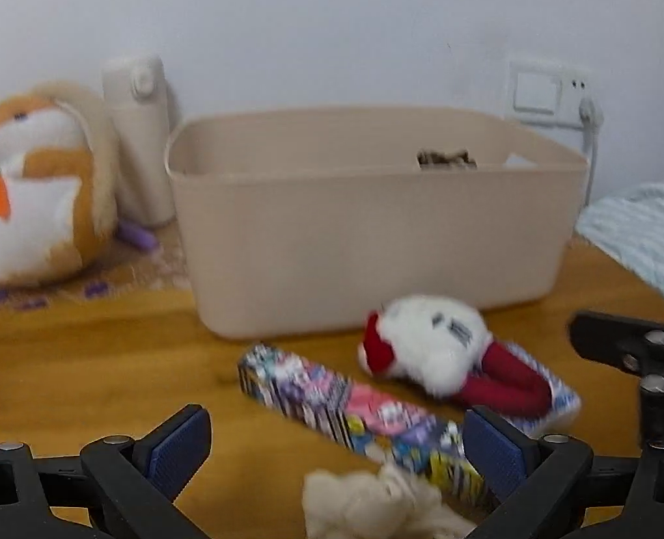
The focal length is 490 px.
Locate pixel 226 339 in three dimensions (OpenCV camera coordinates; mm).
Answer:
(-69, 45, 313)

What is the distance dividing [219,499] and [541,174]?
0.265 meters

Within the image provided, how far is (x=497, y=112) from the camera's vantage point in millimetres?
589

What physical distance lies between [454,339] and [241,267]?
127mm

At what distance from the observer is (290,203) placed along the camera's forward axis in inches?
10.26

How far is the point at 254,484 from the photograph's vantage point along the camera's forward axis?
220mm

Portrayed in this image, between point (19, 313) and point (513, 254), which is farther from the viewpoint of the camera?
point (19, 313)

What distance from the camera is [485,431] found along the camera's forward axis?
0.392 feet

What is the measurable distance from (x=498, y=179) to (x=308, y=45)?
32.2 centimetres

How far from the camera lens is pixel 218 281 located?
28.6 cm

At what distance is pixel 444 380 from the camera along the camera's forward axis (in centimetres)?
23.6

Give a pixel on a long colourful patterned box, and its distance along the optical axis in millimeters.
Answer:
(353,424), 231 millimeters

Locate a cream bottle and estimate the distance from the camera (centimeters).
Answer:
[141,132], 43.9 centimeters

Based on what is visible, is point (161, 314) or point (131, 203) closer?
point (161, 314)

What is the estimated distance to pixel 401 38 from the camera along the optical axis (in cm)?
51.9

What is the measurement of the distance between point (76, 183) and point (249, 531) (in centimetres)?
29.7

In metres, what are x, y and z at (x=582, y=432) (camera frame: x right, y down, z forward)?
(0.146, 0.093, 0.243)

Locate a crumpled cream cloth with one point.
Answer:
(379, 509)

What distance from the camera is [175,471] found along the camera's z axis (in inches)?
4.35

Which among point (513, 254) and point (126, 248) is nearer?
point (513, 254)

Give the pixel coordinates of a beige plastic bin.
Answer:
[372,223]
